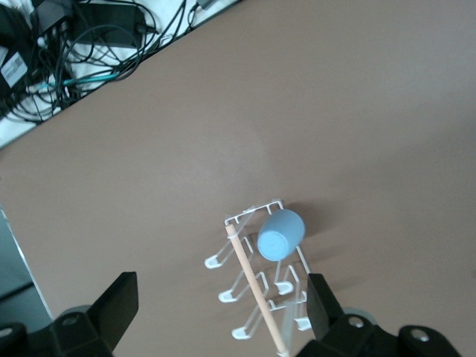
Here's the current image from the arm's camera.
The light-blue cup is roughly 6.4 cm across.
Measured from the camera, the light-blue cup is 47.7 cm away.
